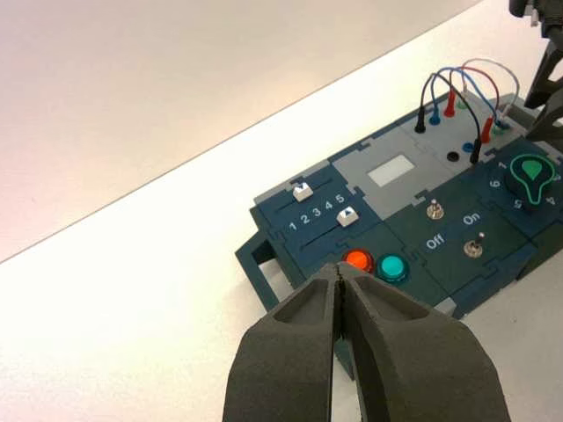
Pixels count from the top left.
(1) Report the point-to-point distance between the surface at (x=91, y=382) and the surface at (x=526, y=215).
Solution: They're about 503 mm apart.
(2) Report the point-to-point distance between the surface at (x=360, y=251) and the surface at (x=146, y=184).
Solution: They're about 377 mm apart.
(3) Report the point-to-point distance between the surface at (x=302, y=118) and the surface at (x=53, y=38).
Solution: They're about 341 mm apart.
(4) Pick the nearer of the surface at (x=163, y=373) and the surface at (x=360, y=251).
Solution: The surface at (x=360, y=251) is closer.
(5) Work out how far the surface at (x=526, y=215) is from the camera's viewpoint.
Solution: Looks like 355 mm.
